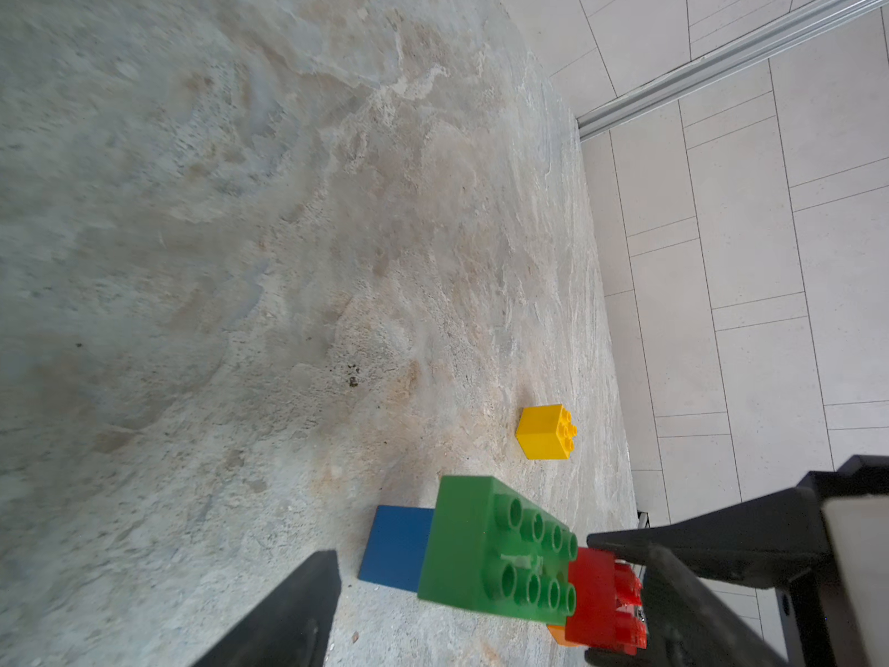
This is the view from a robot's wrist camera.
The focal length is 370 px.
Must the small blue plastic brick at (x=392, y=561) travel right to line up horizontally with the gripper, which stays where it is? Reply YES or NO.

YES.

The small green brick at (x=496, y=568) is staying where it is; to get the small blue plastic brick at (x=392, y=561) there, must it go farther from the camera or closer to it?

Closer.

